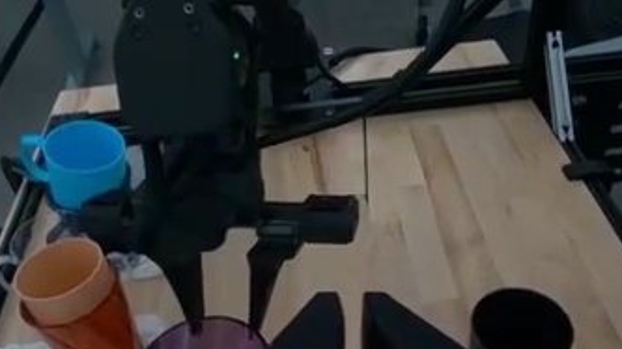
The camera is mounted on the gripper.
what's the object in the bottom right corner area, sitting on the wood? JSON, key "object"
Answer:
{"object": "black cup"}
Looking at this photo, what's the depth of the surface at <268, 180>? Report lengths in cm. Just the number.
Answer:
83.0
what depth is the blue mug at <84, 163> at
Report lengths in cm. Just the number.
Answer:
68.1
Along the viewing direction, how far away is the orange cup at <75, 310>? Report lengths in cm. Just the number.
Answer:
49.4
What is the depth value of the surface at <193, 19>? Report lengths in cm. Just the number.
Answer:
29.2
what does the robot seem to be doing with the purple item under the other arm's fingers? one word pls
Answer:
Grasping
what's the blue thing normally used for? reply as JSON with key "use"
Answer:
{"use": "holding drinks"}
